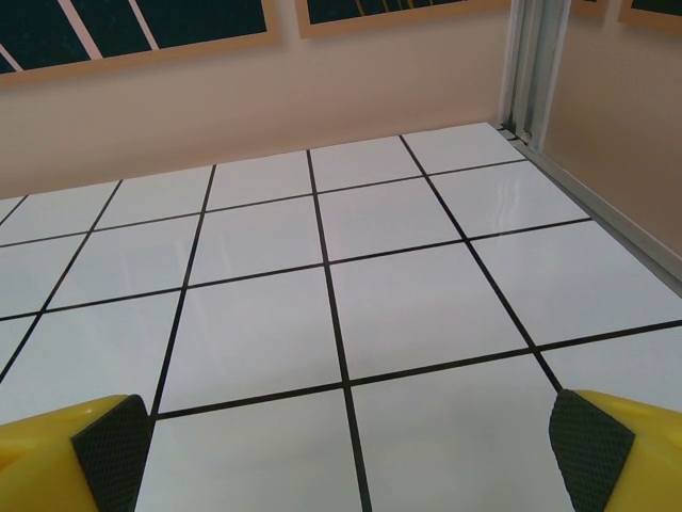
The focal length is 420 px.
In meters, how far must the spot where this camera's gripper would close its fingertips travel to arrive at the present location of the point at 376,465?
0.11

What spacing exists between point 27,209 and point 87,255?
0.454 feet

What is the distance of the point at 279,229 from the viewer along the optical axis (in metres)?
0.34

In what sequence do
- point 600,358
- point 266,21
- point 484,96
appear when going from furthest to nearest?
1. point 484,96
2. point 266,21
3. point 600,358

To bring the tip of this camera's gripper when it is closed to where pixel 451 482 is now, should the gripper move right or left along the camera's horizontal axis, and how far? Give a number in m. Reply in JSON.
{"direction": "right", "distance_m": 0.044}

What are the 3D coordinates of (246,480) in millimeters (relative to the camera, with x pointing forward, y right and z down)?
(184, -41, 97)

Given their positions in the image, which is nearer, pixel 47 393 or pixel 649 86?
pixel 47 393

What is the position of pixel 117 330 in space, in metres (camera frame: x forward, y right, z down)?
(0.268, -0.143, 0.045)

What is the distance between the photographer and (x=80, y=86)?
1.332ft

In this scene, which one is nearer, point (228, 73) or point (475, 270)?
point (475, 270)

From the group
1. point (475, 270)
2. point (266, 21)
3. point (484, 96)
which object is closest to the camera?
point (475, 270)

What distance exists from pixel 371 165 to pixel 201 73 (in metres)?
0.19

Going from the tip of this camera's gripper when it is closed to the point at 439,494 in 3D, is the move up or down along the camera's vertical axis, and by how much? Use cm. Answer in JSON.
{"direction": "down", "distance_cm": 6.1}

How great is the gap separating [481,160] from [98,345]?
0.34m

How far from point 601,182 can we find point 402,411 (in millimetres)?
316

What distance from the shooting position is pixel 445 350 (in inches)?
8.96

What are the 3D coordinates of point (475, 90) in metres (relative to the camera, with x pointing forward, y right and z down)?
(0.469, 0.151, -0.191)

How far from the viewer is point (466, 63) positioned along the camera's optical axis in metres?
0.45

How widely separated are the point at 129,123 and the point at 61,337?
256mm

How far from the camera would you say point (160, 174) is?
1.460 ft

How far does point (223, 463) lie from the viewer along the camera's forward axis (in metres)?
0.19

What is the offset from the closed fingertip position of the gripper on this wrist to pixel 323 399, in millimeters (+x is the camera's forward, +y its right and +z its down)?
(119, -11, 36)

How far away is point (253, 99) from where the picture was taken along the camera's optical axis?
17.26 inches

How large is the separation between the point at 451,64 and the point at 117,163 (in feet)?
1.24

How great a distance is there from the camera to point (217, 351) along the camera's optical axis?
0.804ft

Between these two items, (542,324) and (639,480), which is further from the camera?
(542,324)

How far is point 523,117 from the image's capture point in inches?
18.44
